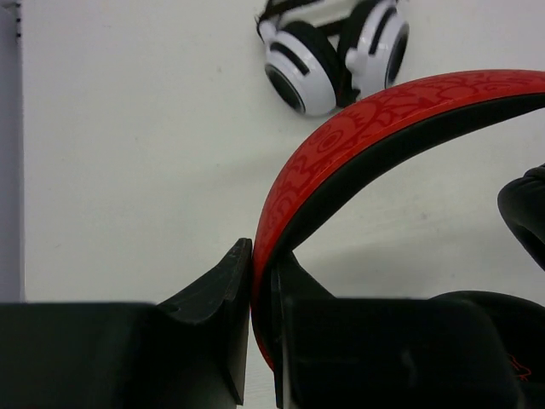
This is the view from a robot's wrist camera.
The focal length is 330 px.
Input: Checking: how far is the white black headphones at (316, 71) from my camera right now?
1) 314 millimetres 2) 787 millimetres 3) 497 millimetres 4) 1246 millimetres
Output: 1
